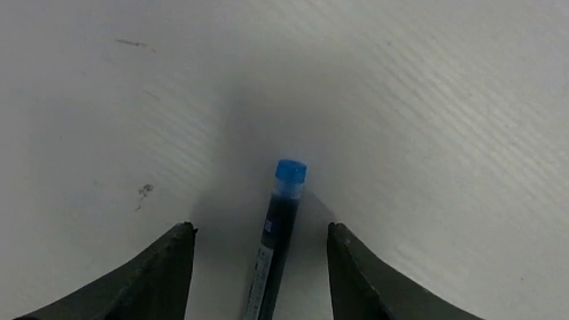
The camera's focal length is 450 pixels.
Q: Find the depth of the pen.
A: 151 mm
